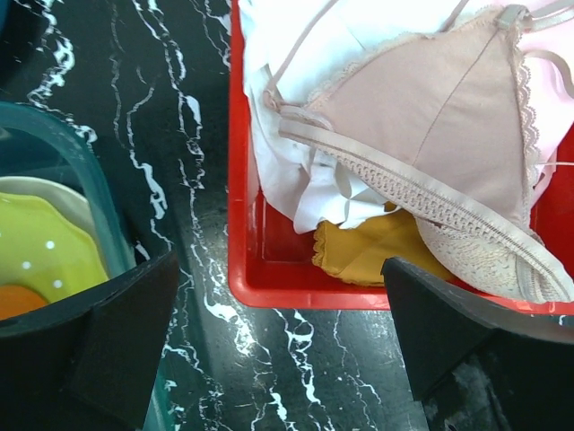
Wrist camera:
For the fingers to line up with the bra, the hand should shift 86 mm right.
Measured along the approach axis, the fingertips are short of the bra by 122 mm.
